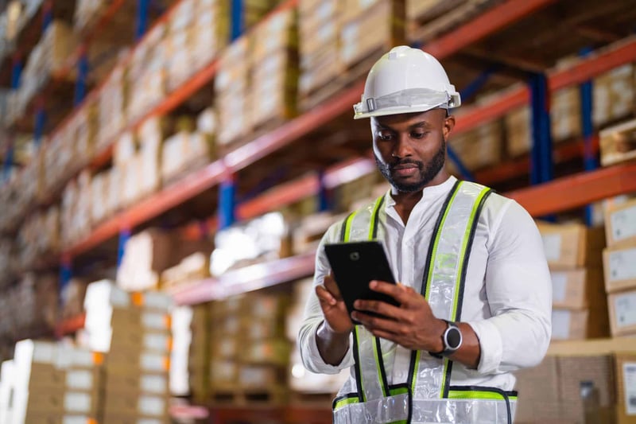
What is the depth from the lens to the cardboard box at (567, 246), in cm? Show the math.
Edges: (543, 246), (605, 246)
Actual size parallel to the image plane: about 26.0 cm
Size in pixels = 605 - 543 = 62 px
Focal length: about 760 px
Depth = focal length * actual size / size in pixels = 760 * 26.0 / 62 = 318.7 cm
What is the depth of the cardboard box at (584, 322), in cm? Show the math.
Edges: (552, 324), (608, 324)
Actual size parallel to the image plane: about 23.3 cm
Size in pixels = 608 - 552 = 56 px
Depth = focal length * actual size / size in pixels = 760 * 23.3 / 56 = 316.2 cm
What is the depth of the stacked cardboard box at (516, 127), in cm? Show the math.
Edges: (517, 108), (519, 155)
Actual size parallel to the image plane: about 36.1 cm
Size in pixels = sqrt((519 - 517)^2 + (155 - 108)^2) = 47 px
Depth = focal length * actual size / size in pixels = 760 * 36.1 / 47 = 583.7 cm
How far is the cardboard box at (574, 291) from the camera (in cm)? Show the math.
Edges: (552, 289), (604, 289)
Actual size parallel to the image plane: about 21.6 cm
Size in pixels = 604 - 552 = 52 px
Depth = focal length * actual size / size in pixels = 760 * 21.6 / 52 = 315.7 cm
